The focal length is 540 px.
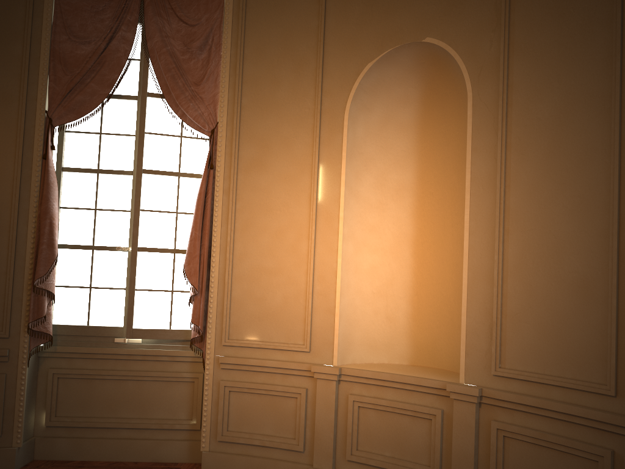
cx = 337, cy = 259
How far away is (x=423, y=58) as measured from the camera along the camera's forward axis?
3.85m

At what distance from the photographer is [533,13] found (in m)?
3.16

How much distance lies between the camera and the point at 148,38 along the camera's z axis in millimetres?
4277

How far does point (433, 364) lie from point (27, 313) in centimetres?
303

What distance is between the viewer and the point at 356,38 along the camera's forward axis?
393 cm

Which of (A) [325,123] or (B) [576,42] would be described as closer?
(B) [576,42]

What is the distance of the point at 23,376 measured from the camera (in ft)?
13.2

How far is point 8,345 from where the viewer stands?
3991mm

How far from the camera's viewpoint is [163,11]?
4.30 metres

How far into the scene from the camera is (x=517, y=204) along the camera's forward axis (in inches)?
124

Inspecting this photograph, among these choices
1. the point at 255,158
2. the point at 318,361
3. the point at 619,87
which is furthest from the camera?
the point at 255,158

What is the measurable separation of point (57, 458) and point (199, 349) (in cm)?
137

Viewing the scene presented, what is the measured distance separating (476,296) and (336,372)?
3.63ft

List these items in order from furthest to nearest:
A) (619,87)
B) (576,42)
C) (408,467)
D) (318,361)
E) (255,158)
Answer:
1. (255,158)
2. (318,361)
3. (408,467)
4. (576,42)
5. (619,87)

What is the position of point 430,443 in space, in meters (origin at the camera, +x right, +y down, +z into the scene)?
(0.59, 1.17, 3.44)

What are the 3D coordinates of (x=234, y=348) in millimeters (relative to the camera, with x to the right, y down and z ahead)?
(-781, 671, 4087)

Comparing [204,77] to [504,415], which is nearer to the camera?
[504,415]

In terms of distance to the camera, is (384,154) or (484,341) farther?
(384,154)

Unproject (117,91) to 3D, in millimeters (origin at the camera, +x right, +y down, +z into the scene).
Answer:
(-1800, -1371, 4429)

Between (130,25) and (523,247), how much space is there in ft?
11.2

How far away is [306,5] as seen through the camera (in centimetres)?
410

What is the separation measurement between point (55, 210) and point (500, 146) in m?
3.20

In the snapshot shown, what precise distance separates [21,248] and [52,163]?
2.21 ft
